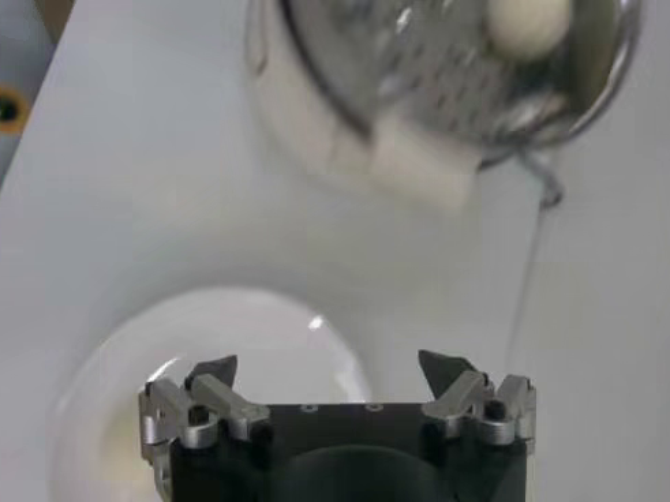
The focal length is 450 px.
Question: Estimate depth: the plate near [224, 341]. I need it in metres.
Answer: Around 0.441 metres

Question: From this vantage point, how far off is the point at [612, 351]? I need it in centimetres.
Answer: Around 48.3 centimetres

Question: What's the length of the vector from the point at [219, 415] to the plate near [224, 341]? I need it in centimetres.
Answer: Around 30.0 centimetres

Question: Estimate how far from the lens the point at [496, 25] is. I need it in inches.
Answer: Around 15.6 inches

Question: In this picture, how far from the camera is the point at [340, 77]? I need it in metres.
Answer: Around 0.319 metres

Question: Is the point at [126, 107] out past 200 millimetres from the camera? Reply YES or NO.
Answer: YES

